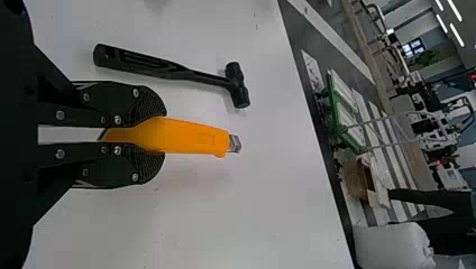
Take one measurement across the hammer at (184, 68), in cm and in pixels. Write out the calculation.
True size ≈ 19.3 cm
Edges: (100, 44), (245, 87)
Size in the image = sqrt((245 - 100)^2 + (87 - 44)^2) = 151 px
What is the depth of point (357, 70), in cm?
521.9
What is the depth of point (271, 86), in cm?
47.0
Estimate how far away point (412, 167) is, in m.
5.967
